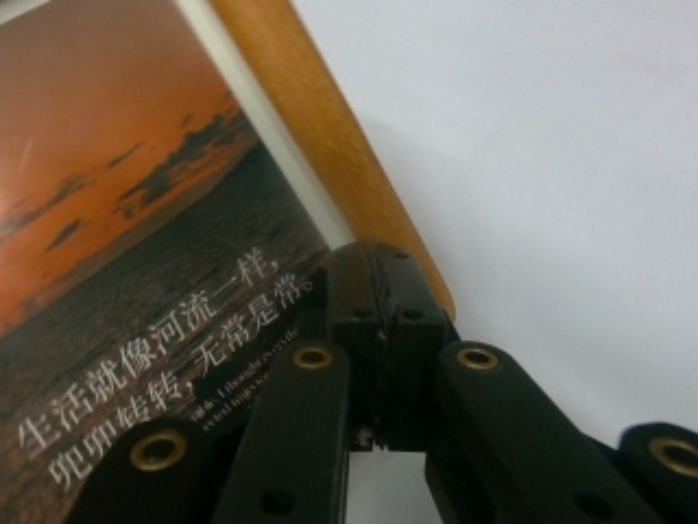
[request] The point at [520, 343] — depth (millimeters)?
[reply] 136 mm
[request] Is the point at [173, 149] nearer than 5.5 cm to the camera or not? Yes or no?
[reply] no
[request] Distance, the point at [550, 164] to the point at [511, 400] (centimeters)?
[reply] 12.4 cm
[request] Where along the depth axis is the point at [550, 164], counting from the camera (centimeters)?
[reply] 16.5 cm
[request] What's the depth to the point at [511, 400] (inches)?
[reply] 2.5 in
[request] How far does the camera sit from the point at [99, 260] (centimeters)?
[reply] 8.4 cm
